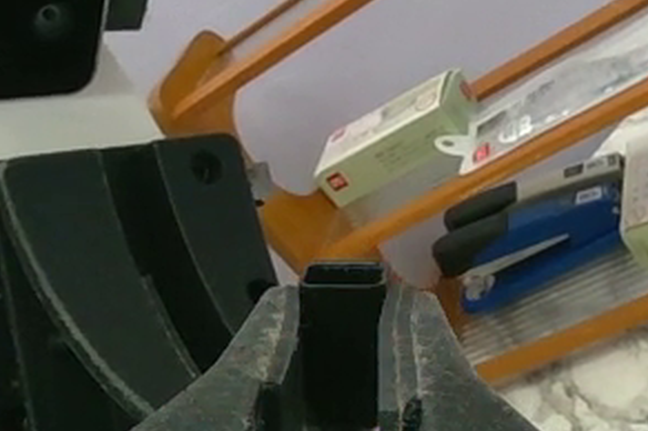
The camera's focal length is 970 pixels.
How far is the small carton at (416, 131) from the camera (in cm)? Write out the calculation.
True size: about 11.7 cm
Edges: (318, 175), (473, 107)
Size in pixels = sqrt((473 - 318)^2 + (175 - 107)^2) = 169 px
Depth = focal length * true size / size in pixels = 970 * 11.7 / 169 = 67.2 cm
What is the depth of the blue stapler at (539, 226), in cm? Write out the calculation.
True size: about 15.2 cm
Edges: (440, 273), (619, 189)
Size in pixels = sqrt((619 - 440)^2 + (273 - 189)^2) = 198 px
Depth = focal length * true size / size in pixels = 970 * 15.2 / 198 = 74.5 cm
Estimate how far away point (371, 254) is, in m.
0.634
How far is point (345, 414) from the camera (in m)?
0.141
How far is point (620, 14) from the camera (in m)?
0.634
